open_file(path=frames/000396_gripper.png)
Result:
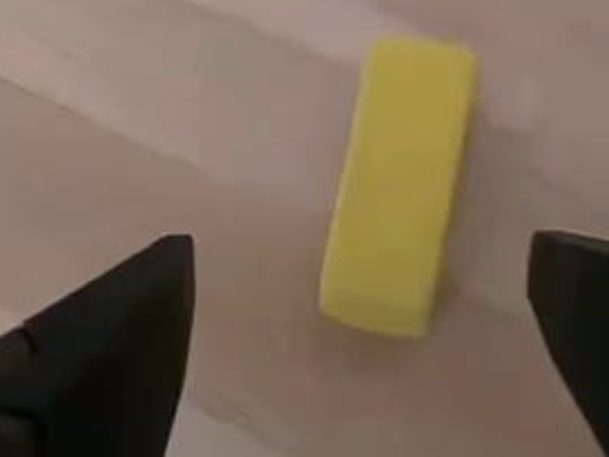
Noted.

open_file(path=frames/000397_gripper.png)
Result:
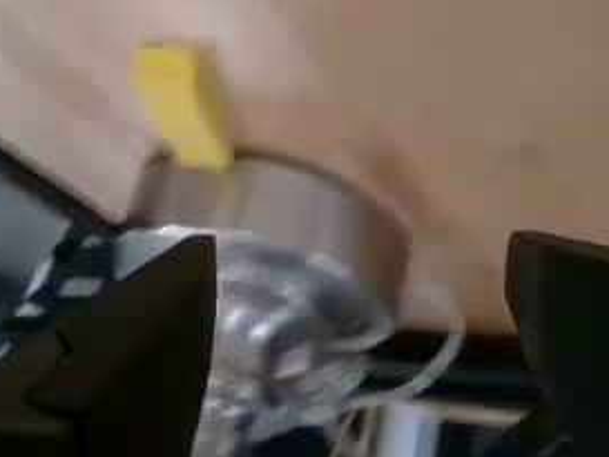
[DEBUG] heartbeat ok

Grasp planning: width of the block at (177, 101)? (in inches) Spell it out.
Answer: One inch.
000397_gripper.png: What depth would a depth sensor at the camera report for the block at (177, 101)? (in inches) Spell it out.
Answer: Nine inches.
